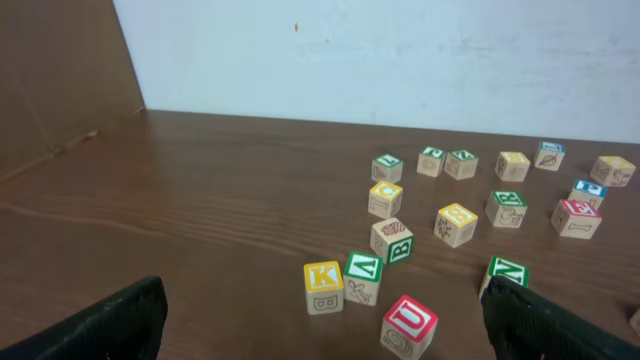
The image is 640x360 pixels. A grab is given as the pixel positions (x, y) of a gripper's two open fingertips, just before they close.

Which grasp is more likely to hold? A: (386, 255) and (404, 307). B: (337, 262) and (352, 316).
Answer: B

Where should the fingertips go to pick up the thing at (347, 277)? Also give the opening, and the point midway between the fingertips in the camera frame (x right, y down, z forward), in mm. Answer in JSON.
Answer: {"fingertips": [[334, 259], [349, 324]], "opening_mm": 71, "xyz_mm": [17, 96, 288]}

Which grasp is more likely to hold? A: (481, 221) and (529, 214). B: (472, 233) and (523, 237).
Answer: A

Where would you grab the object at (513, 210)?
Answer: [[479, 213], [526, 216]]

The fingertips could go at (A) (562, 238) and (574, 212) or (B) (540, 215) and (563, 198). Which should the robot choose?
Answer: A

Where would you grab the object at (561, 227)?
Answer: [[544, 229], [606, 231]]

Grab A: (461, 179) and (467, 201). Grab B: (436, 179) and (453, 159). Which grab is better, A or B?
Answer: B

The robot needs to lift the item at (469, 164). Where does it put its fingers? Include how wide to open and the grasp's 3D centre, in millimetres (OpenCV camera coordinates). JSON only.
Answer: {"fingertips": [[414, 163], [479, 174]], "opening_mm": 88, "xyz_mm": [175, -17, 461]}

